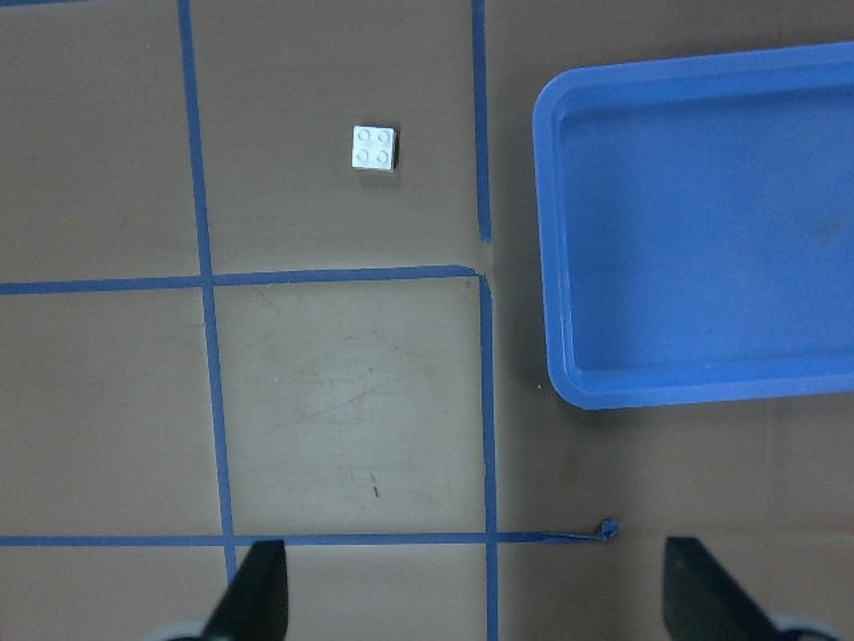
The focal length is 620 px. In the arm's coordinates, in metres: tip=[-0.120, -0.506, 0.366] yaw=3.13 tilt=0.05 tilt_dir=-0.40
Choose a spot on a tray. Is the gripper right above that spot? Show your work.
Tray: at (695, 176)
Going straight down, the gripper lands at: (469, 348)
Gap right in the image ≈ 0.185 m
Gap up in the image ≈ 0.139 m
Image right, in the arm's axes = (cos(yaw), sin(yaw)) = (cos(3.13), sin(3.13)) = (-1.000, 0.012)
Image up, in the arm's axes = (-sin(yaw), cos(yaw)) = (-0.012, -1.000)
Move = gap right · image right + gap up · image up = 0.185 · (-1.000, 0.012) + 0.139 · (-0.012, -1.000) = (-0.187, -0.137) m
Goal = tip + move = (-0.120, -0.506) + (-0.187, -0.137) = (-0.307, -0.643) m
Distance to move = √((-0.187)² + (-0.137)²) = 0.232 m
Lined up (within 0.02 m)? 0.232 ≥ 0.02, so no
